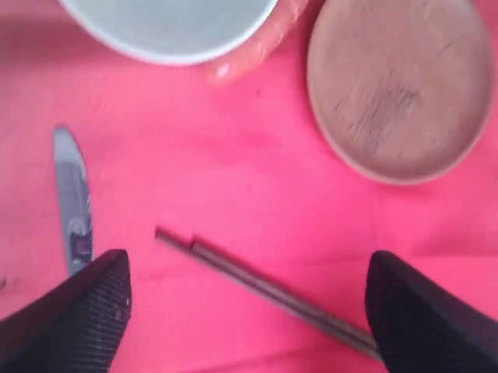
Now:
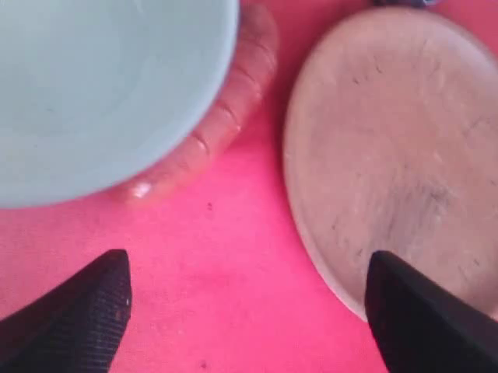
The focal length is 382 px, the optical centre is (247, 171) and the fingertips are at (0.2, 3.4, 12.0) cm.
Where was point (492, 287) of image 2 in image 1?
[442, 156]
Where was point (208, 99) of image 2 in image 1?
[266, 13]
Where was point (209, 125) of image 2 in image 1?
[266, 30]
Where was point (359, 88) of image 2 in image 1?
[365, 15]
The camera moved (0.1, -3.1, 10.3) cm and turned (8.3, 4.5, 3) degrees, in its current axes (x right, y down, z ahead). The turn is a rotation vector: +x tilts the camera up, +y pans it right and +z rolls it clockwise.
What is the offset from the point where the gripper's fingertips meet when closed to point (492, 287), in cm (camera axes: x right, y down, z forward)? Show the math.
Match in image 1: (442, 156)
Lens distortion: small
Without the rotation = (442, 156) rotated by (-8.3, -4.5, -3) degrees = (406, 202)
Parallax in x = 406 - 492 = -86 px
Pixels from centre = 406 - 247 = 159 px
Depth = (focal length × move right - pixels from centre × move ahead) / parallax = (382 × 0.1 - 159 × 10.3) / (-86) = (38.2 - 1637.7) / (-86) = -1599.5 / (-86) = 18.6 cm
Right of the camera = (x - centre x) × depth / focal length = (492 - 247) × 18.6 / 382 = 11.9 cm
Down from the camera = (y - centre y) × depth / focal length = (287 - 171) × 18.6 / 382 = 5.6 cm
Offset = (right, down, depth) - fingertips = (11.9, 5.6, 18.6) - (0.2, 3.4, 12.0) = (11.7, 2.2, 6.6) cm
Between the fingers? no
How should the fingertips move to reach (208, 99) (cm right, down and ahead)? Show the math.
Match in image 1: (266, 13)
Lens distortion: small, but the shift is too small to rely on once the turn is undone
Depth by eye ≈ 11.2 cm
Right of the camera = (x - centre x) × depth / focal length = (208 - 247) × 11.2 / 382 = -1.1 cm
Down from the camera = (y - centre y) × depth / focal length = (99 - 171) × 11.2 / 382 = -2.1 cm
Offset = (right, down, depth) - fingertips = (-1.1, -2.1, 11.2) - (0.2, 3.4, 12.0) = (-1.3, -5.5, -0.8) cm
Between the fingers? no
